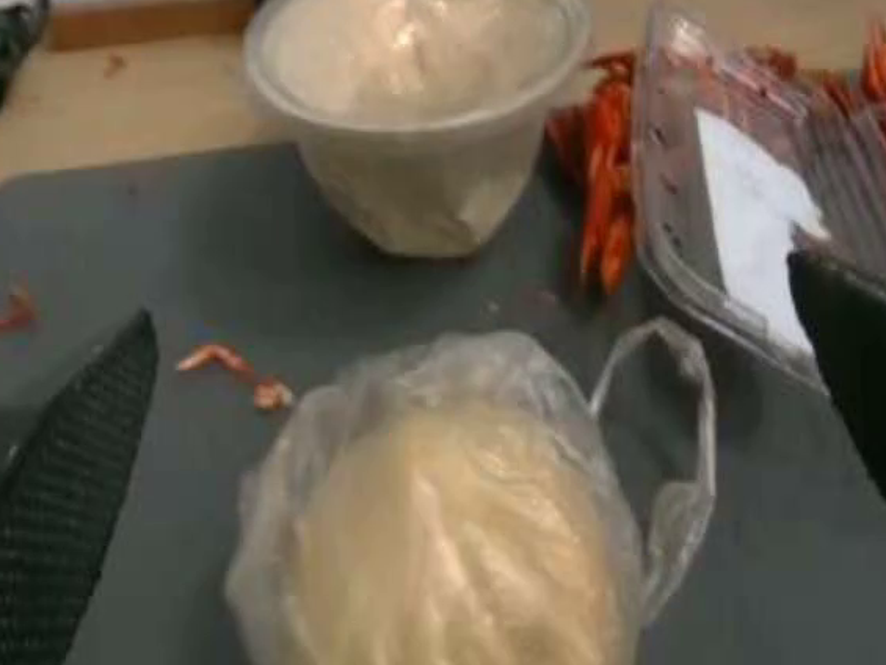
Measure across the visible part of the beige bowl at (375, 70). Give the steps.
Physical size ≈ 13.6 cm
Opposite edges: (258, 16), (539, 147)
Size in pixels = √((539 - 258)² + (147 - 16)²) = 310 px
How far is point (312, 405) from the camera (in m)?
0.18
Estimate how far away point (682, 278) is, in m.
0.23
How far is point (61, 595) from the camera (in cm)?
9.1
